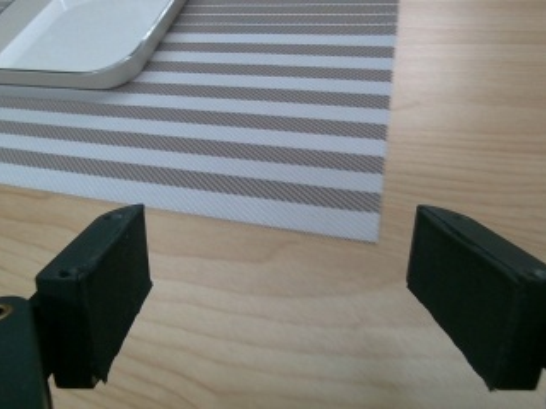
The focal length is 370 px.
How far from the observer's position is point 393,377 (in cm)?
13.3

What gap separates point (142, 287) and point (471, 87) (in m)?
0.200

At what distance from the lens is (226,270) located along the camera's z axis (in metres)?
0.161

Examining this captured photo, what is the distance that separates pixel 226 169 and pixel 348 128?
6.8cm

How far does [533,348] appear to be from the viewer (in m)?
0.071

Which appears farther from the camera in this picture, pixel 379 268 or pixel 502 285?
pixel 379 268

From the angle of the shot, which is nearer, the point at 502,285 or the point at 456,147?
the point at 502,285

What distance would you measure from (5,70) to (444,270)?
0.290 m

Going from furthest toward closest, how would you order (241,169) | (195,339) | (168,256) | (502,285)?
(241,169) > (168,256) > (195,339) > (502,285)

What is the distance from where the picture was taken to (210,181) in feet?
0.620

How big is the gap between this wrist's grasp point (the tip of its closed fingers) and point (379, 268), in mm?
63

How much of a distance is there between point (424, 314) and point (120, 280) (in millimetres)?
114

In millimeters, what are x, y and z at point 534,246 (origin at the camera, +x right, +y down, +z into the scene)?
(104, 17, 154)

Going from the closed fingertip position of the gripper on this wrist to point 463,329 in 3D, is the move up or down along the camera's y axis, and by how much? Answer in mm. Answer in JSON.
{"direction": "down", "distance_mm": 21}

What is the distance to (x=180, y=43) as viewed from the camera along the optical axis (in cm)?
26.3

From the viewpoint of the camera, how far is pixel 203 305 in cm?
15.3

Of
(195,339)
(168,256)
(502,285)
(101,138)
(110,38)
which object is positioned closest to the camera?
(502,285)

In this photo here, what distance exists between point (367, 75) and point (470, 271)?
0.550 ft

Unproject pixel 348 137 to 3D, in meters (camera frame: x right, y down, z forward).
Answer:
(0.039, -0.035, 0.196)

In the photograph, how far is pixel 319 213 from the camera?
0.564 feet

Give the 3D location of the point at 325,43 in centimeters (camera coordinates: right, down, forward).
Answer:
(3.3, -10.5, 24.3)

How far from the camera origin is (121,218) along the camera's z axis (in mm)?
83

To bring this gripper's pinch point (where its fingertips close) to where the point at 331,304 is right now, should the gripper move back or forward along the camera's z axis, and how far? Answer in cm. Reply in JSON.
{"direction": "forward", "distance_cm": 3.6}

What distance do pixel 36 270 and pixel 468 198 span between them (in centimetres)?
20.2

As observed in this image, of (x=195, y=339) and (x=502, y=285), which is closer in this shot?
(x=502, y=285)

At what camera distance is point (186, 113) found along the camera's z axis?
0.720 feet

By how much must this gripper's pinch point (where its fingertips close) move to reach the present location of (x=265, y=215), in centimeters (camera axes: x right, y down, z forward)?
(-0.5, -0.1, 6.2)
